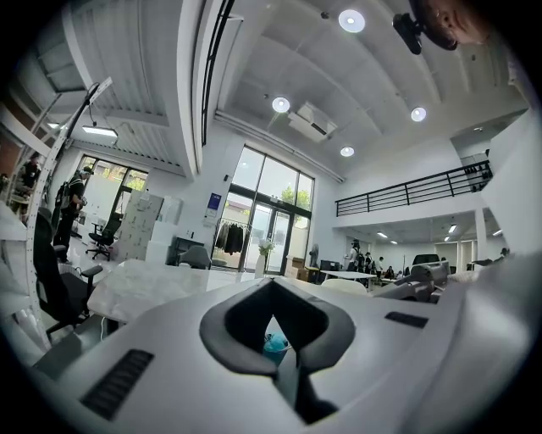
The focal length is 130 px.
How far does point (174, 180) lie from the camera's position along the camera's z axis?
3051 millimetres

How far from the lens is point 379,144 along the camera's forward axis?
402.3 centimetres

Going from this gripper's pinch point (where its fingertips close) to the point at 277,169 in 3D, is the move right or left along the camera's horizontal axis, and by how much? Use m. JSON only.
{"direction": "right", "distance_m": 0.287}

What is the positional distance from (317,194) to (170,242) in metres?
5.278

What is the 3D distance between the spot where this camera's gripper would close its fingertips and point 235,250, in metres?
3.426

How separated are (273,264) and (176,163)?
4402mm

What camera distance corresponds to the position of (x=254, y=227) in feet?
13.888

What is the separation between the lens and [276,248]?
14.589 feet

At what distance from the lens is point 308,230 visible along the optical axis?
16.683 feet

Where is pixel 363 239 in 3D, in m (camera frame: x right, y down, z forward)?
(5.156, 1.255, 6.099)

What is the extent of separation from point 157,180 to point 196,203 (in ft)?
4.274

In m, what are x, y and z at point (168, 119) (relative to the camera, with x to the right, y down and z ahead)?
(-1.414, -1.358, 1.260)

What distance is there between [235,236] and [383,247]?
24.767 feet

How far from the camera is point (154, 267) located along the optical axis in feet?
2.086

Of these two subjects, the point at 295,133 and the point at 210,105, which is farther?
the point at 295,133

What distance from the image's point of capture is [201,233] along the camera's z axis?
3215 mm

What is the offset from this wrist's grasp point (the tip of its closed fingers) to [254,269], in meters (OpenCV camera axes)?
(-0.514, 1.699, 3.912)

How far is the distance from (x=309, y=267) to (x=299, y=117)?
194.87 inches

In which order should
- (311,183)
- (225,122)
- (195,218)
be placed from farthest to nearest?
(311,183) > (225,122) > (195,218)

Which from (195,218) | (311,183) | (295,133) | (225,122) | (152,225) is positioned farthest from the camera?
(311,183)

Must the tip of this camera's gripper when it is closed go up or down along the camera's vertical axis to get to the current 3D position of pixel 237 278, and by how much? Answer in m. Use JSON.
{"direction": "down", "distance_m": 0.449}

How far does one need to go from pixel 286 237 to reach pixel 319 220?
5.209 ft

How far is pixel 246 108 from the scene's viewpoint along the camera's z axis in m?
3.987

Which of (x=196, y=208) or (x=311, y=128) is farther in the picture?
(x=311, y=128)

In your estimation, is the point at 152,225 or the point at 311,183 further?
the point at 311,183

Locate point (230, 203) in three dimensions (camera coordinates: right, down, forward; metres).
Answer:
(-1.234, -0.405, 3.941)

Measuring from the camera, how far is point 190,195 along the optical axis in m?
3.213
